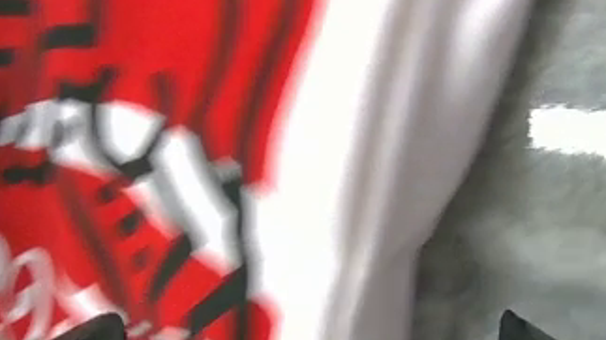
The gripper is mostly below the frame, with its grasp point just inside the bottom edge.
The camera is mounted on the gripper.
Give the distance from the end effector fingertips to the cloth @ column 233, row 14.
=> 9.4 centimetres
